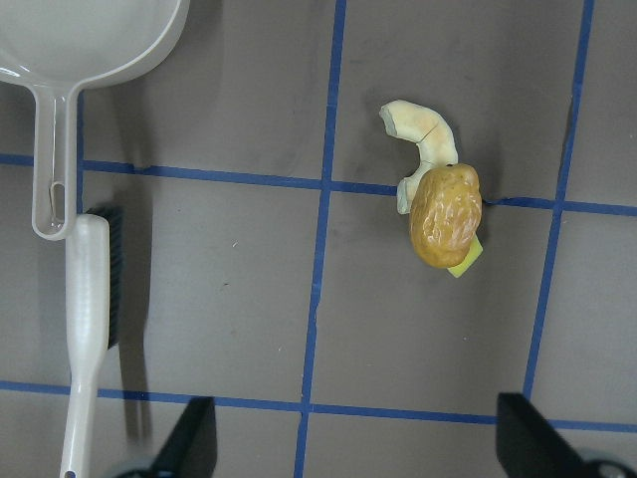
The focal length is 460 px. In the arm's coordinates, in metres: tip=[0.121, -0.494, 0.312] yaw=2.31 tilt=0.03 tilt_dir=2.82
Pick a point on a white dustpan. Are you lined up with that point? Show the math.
White dustpan: at (63, 47)
Spot straight below the gripper: (326, 270)
Error right in the picture ≈ -0.243 m
Error up in the picture ≈ 0.219 m
Picture right, in the arm's axes = (cos(yaw), sin(yaw)) = (cos(2.31), sin(2.31)) = (-0.674, 0.739)
Picture up, in the arm's axes = (-sin(yaw), cos(yaw)) = (-0.739, -0.674)
Move = error right · picture right + error up · picture up = -0.243 · (-0.674, 0.739) + 0.219 · (-0.739, -0.674) = (0.002, -0.327) m
Goal = tip + move = (0.121, -0.494) + (0.002, -0.327) = (0.123, -0.821) m
Length of the move = √(0.002² + (-0.327)²) = 0.327 m
Lined up (within 0.02 m)? 0.327 ≥ 0.02, so no
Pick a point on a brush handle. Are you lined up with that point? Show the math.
Brush handle: at (87, 243)
Spot straight below the gripper: (326, 270)
Error right in the picture ≈ -0.210 m
Error up in the picture ≈ 0.038 m
Picture right, in the arm's axes = (cos(yaw), sin(yaw)) = (cos(2.31), sin(2.31)) = (-0.674, 0.739)
Picture up, in the arm's axes = (-sin(yaw), cos(yaw)) = (-0.739, -0.674)
Move = error right · picture right + error up · picture up = -0.210 · (-0.674, 0.739) + 0.038 · (-0.739, -0.674) = (0.113, -0.181) m
Goal = tip + move = (0.121, -0.494) + (0.113, -0.181) = (0.234, -0.675) m
Length of the move = √(0.113² + (-0.181)²) = 0.213 m
Lined up (within 0.02 m)? 0.213 ≥ 0.02, so no
